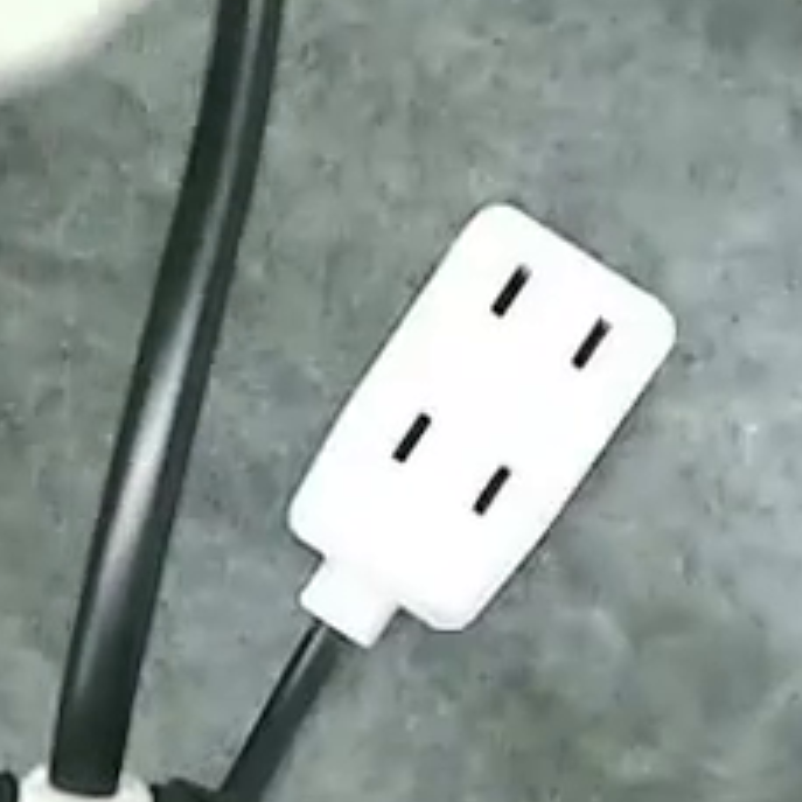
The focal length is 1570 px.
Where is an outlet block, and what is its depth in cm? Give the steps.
Location: (478, 418)
Edges: (341, 629), (590, 256)
Size in pixels = sqrt((590 - 341)^2 + (629 - 256)^2) = 448 px
Actual size ≈ 5.7 cm
Depth = focal length * actual size / size in pixels = 1570 * 5.7 / 448 = 20.0 cm
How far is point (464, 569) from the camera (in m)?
0.200
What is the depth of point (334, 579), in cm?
20.6
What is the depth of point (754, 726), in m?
0.217
